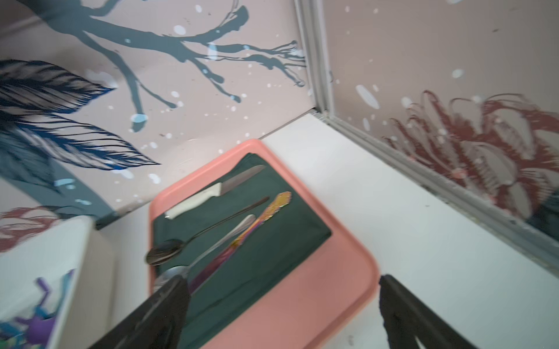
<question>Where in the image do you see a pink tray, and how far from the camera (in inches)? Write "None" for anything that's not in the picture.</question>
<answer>(317, 290), 9.1 inches</answer>
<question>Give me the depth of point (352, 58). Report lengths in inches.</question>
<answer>16.3 inches.</answer>
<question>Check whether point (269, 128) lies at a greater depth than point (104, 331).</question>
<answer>Yes.</answer>
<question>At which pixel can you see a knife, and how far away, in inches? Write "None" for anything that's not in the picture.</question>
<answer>(211, 193), 15.2 inches</answer>
